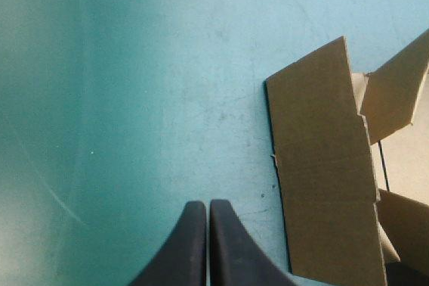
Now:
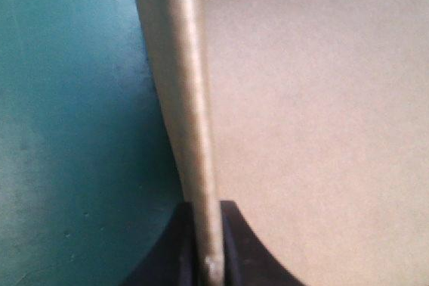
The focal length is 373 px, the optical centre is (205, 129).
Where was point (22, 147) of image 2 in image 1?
[257, 152]
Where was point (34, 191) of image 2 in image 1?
[260, 176]
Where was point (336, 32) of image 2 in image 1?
[418, 120]
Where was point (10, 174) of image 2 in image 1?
[250, 165]
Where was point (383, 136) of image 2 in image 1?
out of view
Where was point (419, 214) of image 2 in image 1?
out of view
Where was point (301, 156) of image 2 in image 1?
[401, 181]
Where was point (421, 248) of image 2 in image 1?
out of view
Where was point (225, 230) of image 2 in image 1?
on the gripper
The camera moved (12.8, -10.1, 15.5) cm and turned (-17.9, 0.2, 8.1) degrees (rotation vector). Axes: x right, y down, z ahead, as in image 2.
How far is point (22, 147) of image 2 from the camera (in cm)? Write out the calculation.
In image 1: (257, 152)
Lens distortion: small
Corrected for the turn = (257, 152) rotated by (17.9, -0.2, -8.1) degrees = (252, 26)
Parallax in x = 252 - 22 = 230 px
Pixels from centre = 252 - 205 = 47 px
Depth = (focal length * move right - pixels from centre * move ahead) / parallax = (373 * 12.8 - 47 * 15.5) / 230 = (4774.4 - 728.5) / 230 = 4045.9 / 230 = 17.6 cm
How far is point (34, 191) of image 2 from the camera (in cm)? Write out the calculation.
In image 1: (260, 176)
Lens distortion: small
Corrected for the turn = (260, 176) rotated by (17.9, -0.2, -8.1) degrees = (257, 50)
Parallax in x = 257 - 34 = 223 px
Pixels from centre = 257 - 205 = 52 px
Depth = (focal length * move right - pixels from centre * move ahead) / parallax = (373 * 12.8 - 52 * 15.5) / 223 = (4774.4 - 806) / 223 = 3968.4 / 223 = 17.8 cm
